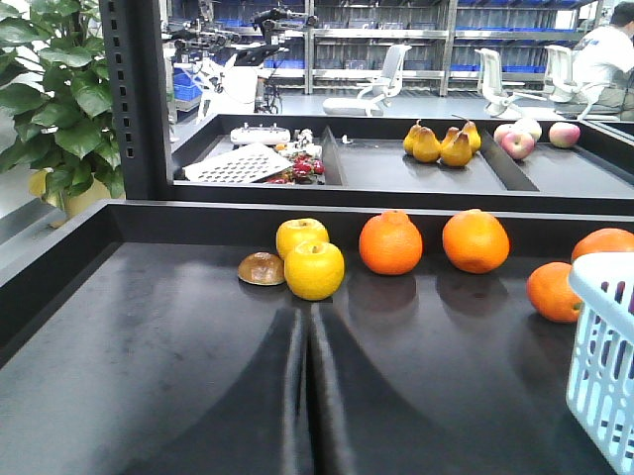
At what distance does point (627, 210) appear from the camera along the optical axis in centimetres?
90.0

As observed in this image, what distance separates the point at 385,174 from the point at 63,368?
892 mm

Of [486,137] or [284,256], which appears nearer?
[284,256]

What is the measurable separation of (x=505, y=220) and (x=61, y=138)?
1.912 metres

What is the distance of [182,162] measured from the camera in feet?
4.212

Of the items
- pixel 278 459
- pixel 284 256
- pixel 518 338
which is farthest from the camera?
pixel 284 256

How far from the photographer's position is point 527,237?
2.696ft

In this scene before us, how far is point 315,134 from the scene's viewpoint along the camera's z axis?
5.254 feet

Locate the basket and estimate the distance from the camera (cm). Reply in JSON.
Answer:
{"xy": [604, 346], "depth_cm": 42.5}

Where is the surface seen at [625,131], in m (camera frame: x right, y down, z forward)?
(0.997, -0.271, 1.533)

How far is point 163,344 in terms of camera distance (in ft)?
1.984

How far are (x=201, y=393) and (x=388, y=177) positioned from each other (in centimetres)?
82.5

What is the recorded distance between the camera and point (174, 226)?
860 mm

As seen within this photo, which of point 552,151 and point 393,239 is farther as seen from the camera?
point 552,151

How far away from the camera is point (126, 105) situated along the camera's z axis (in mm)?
856

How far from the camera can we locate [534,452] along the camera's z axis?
0.456m

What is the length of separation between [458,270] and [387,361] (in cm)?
27.0

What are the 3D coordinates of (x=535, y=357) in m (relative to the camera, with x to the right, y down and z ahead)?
(0.274, 0.166, 0.586)
